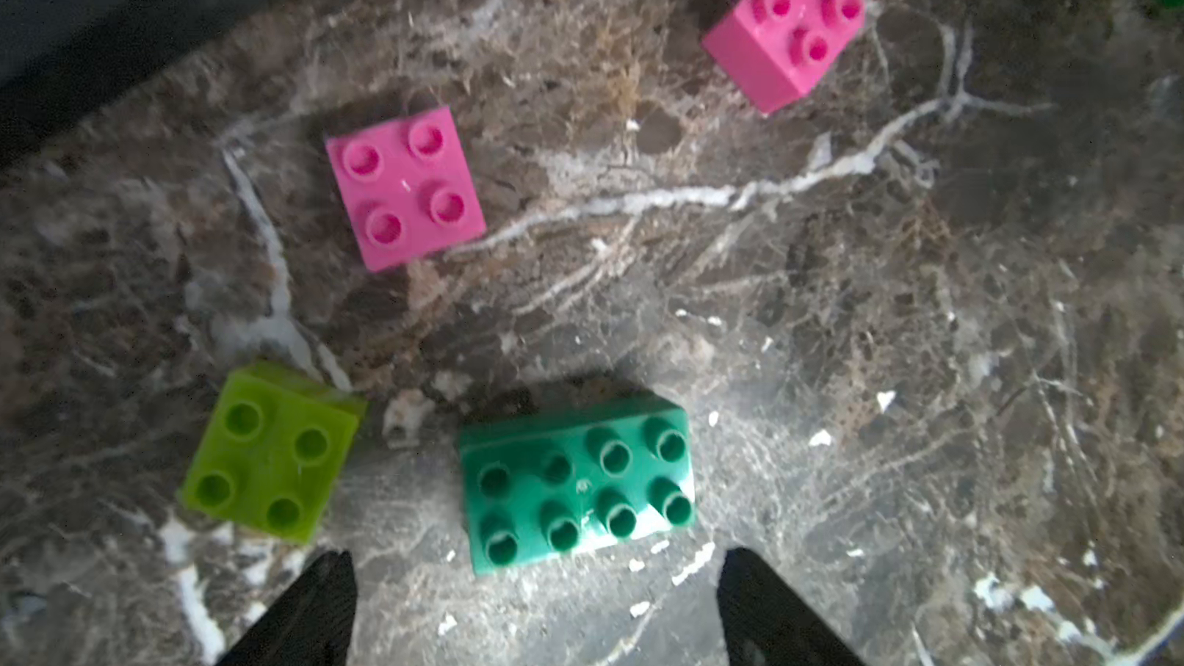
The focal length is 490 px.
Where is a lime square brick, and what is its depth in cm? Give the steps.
Location: (283, 424)
Edge pixels: (208, 425), (335, 479)
Size in the image = sqrt((335 - 208)**2 + (479 - 425)**2) = 138 px
Physical size ~ 3.2 cm
Depth = focal length * physical size / size in the image = 490 * 3.2 / 138 = 11.4 cm
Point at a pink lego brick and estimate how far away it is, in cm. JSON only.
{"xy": [792, 23], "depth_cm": 14.4}
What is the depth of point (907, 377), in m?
0.174
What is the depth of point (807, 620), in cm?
7.3
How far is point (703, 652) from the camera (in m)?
0.161
